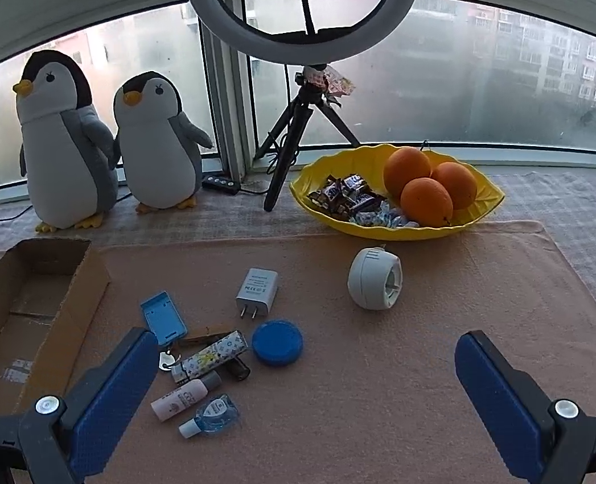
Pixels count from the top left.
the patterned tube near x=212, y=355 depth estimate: 313 millimeters
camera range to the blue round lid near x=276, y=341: 334 millimeters
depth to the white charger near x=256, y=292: 371 millimeters
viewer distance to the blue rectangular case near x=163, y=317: 363 millimeters
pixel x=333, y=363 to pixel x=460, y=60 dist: 536 millimeters
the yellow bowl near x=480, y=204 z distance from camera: 466 millimeters
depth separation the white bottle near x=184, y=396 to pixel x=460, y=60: 226 millimeters
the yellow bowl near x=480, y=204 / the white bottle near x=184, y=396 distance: 456 millimeters
